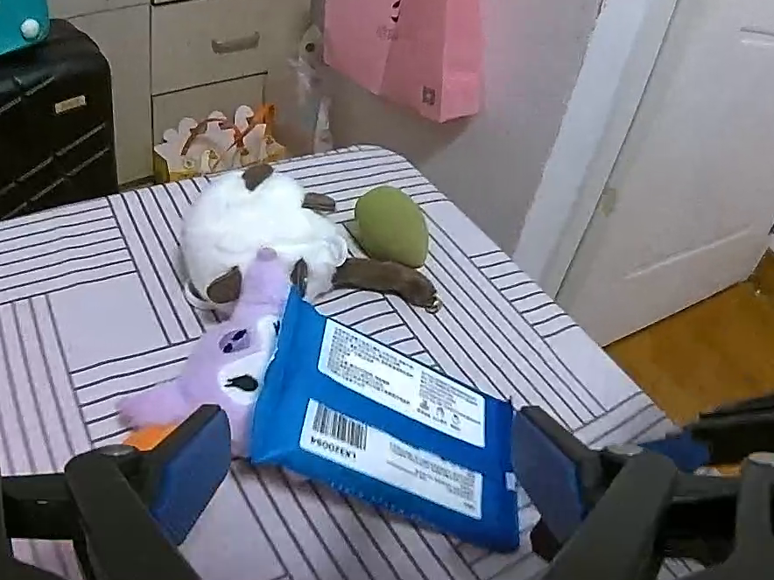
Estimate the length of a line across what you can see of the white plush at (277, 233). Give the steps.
Physical size ≈ 8.6 cm
Endpoints: (182, 231), (347, 236)
Apparent size = √((347 - 182)² + (236 - 231)²) = 165 px
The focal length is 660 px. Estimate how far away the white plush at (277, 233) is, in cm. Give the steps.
Depth = focal length × physical size / apparent size = 660 × 8.6 / 165 = 34.4 cm
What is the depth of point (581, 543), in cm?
7.3
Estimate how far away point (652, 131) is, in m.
0.894
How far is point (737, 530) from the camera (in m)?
0.070
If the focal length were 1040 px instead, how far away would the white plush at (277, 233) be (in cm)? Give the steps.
Depth = focal length × physical size / apparent size = 1040 × 8.6 / 165 = 54.2 cm
